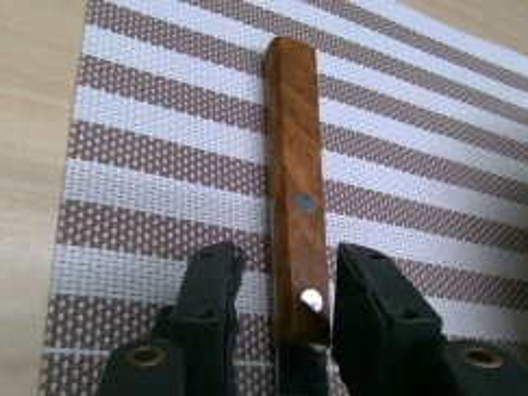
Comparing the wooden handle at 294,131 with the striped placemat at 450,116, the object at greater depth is the striped placemat.
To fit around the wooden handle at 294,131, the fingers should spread 0.5 in.
